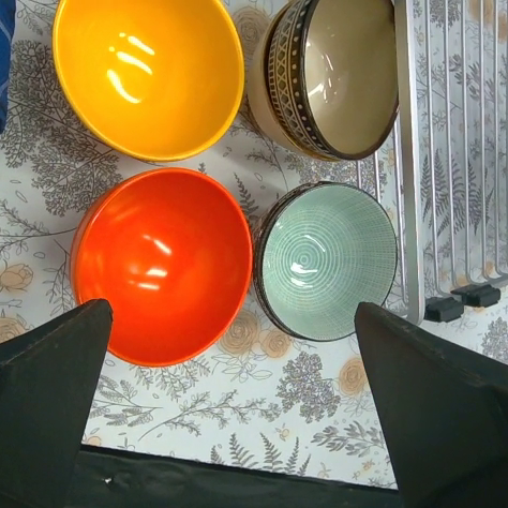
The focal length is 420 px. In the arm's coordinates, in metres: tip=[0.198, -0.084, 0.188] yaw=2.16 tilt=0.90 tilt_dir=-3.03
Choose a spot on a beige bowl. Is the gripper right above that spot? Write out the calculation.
Beige bowl: at (333, 90)
Going straight down, the gripper lands at: (134, 271)
Gap right in the picture: about 0.151 m
Gap up in the picture: about 0.127 m
Picture right, in the arm's axes = (cos(yaw), sin(yaw)) = (cos(2.16), sin(2.16)) = (-0.556, 0.831)
Picture up, in the arm's axes = (-sin(yaw), cos(yaw)) = (-0.831, -0.556)
Move = gap right * picture right + gap up * picture up = 0.151 * (-0.556, 0.831) + 0.127 * (-0.831, -0.556) = (-0.189, 0.055) m
Goal = tip + move = (0.198, -0.084) + (-0.189, 0.055) = (0.009, -0.029) m
Distance to move = sqrt((-0.189)^2 + 0.055^2) = 0.197 m
Lined up (within 0.02 m)? 0.197 >= 0.02, so no
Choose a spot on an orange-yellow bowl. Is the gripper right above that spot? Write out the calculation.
Orange-yellow bowl: at (150, 70)
Going straight down, the gripper lands at: (134, 271)
Gap right in the picture: about 0.018 m
Gap up in the picture: about 0.126 m
Picture right, in the arm's axes = (cos(yaw), sin(yaw)) = (cos(2.16), sin(2.16)) = (-0.556, 0.831)
Picture up, in the arm's axes = (-sin(yaw), cos(yaw)) = (-0.831, -0.556)
Move = gap right * picture right + gap up * picture up = 0.018 * (-0.556, 0.831) + 0.126 * (-0.831, -0.556) = (-0.115, -0.055) m
Goal = tip + move = (0.198, -0.084) + (-0.115, -0.055) = (0.083, -0.139) m
Distance to move = sqrt((-0.115)^2 + (-0.055)^2) = 0.127 m
Lined up (within 0.02 m)? 0.127 >= 0.02, so no
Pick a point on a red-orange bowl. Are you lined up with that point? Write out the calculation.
Red-orange bowl: at (162, 245)
Going straight down, the gripper lands at: (134, 271)
Gap right in the picture: about 0.019 m
Gap up in the picture: about 0.015 m
Picture right, in the arm's axes = (cos(yaw), sin(yaw)) = (cos(2.16), sin(2.16)) = (-0.556, 0.831)
Picture up, in the arm's axes = (-sin(yaw), cos(yaw)) = (-0.831, -0.556)
Move = gap right * picture right + gap up * picture up = 0.019 * (-0.556, 0.831) + 0.015 * (-0.831, -0.556) = (-0.023, 0.007) m
Goal = tip + move = (0.198, -0.084) + (-0.023, 0.007) = (0.175, -0.077) m
Distance to move = sqrt((-0.023)^2 + 0.007^2) = 0.024 m
Lined up (within 0.02 m)? 0.024 >= 0.02, so no
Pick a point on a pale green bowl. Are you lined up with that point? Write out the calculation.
Pale green bowl: at (328, 259)
Going straight down, the gripper lands at: (134, 271)
Gap right in the picture: about 0.149 m
Gap up in the picture: about 0.001 m
Picture right, in the arm's axes = (cos(yaw), sin(yaw)) = (cos(2.16), sin(2.16)) = (-0.556, 0.831)
Picture up, in the arm's axes = (-sin(yaw), cos(yaw)) = (-0.831, -0.556)
Move = gap right * picture right + gap up * picture up = 0.149 * (-0.556, 0.831) + 0.001 * (-0.831, -0.556) = (-0.084, 0.123) m
Goal = tip + move = (0.198, -0.084) + (-0.084, 0.123) = (0.114, 0.039) m
Distance to move = sqrt((-0.084)^2 + 0.123^2) = 0.149 m
Lined up (within 0.02 m)? 0.149 >= 0.02, so no
